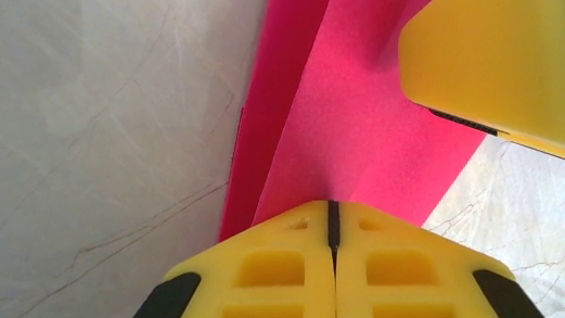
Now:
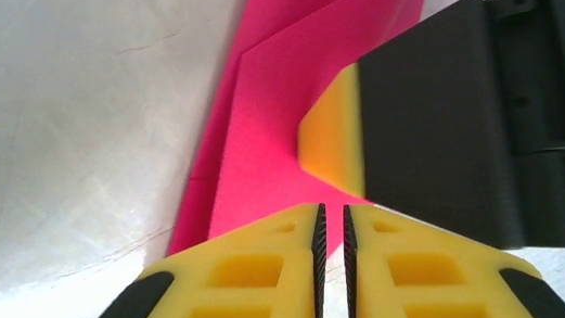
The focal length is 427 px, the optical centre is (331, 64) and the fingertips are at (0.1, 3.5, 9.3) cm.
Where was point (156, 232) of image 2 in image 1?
[205, 190]
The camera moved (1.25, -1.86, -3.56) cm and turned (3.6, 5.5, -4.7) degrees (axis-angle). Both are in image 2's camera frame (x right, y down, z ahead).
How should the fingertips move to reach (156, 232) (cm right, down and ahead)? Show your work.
Same point in image 1: (205, 190)
Lens distortion: small, but the shift is too small to rely on once the turn is undone
Estimated depth ≈ 12.0 cm
Right of the camera = (x − centre x) × depth ÷ focal length = (156 − 331) × 12.0 ÷ 427 = -4.9 cm
Down from the camera = (y − centre y) × depth ÷ focal length = (232 − 64) × 12.0 ÷ 427 = 4.7 cm
From the fingertips = (right, down, depth) − fingertips = (-4.9, 4.7, 12.0) − (0.1, 3.5, 9.3) = (-5.0, 1.2, 2.7) cm
Between the fingers? no
